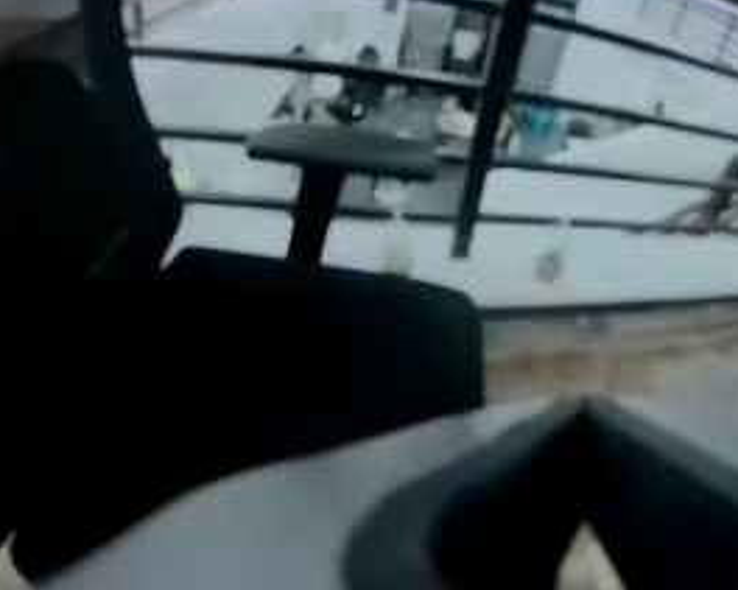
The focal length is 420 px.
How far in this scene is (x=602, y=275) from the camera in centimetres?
112.3

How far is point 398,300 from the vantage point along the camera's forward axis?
1.980 feet

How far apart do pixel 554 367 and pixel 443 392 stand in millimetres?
635

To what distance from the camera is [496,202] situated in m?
1.08

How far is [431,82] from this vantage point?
787 mm

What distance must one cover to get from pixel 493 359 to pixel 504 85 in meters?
0.67

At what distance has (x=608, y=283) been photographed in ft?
3.65

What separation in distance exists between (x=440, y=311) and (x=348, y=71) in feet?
1.68

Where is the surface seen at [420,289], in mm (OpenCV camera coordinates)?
(71, -7, 615)

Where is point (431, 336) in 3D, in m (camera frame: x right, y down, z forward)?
(0.079, 0.056, 0.571)

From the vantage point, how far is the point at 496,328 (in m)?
1.13

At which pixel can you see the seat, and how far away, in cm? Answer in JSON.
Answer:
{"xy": [255, 339], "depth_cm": 56.5}

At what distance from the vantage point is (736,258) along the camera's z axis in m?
1.14

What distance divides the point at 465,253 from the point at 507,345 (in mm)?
272

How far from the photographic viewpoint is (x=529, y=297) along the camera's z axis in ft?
3.60
